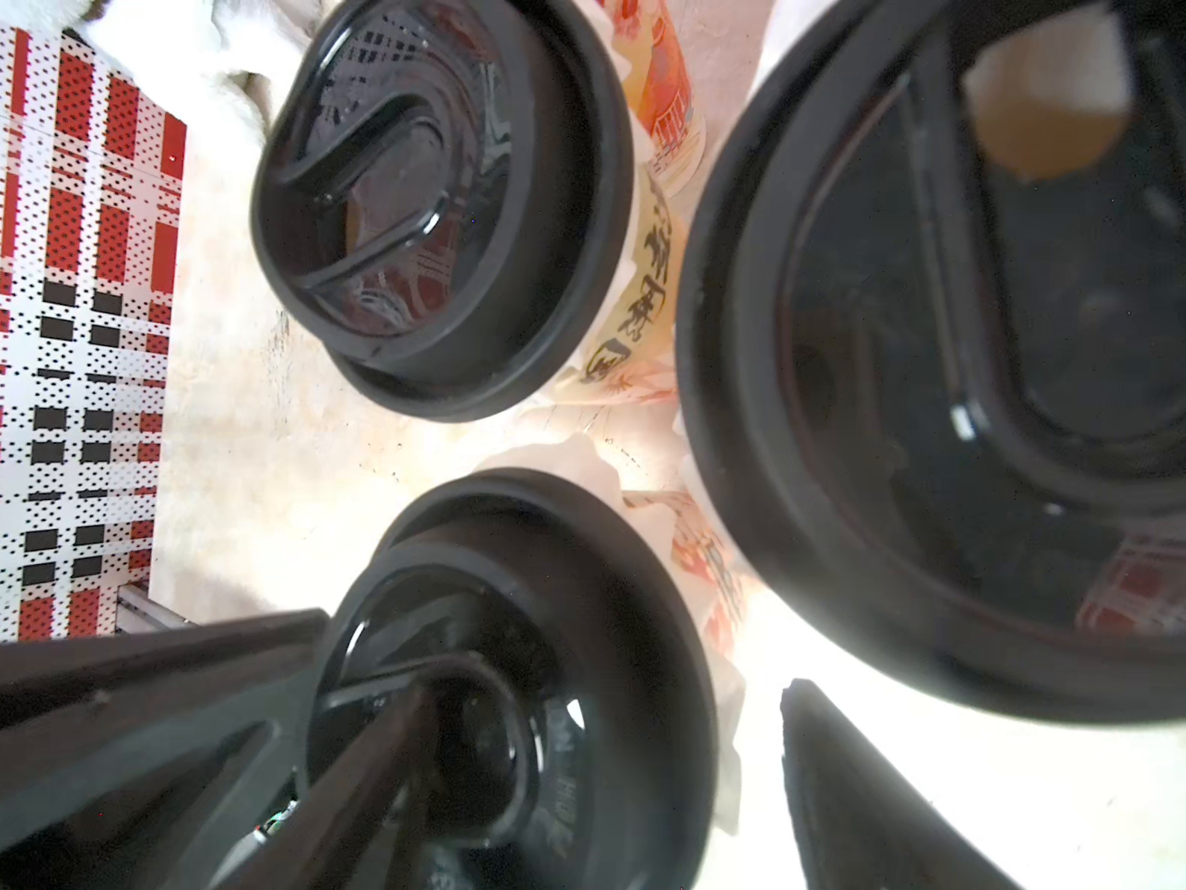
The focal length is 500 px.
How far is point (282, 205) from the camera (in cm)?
10.9
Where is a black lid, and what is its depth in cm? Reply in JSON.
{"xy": [443, 197], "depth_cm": 9.3}
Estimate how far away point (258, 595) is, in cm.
41.7
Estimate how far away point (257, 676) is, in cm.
10.6
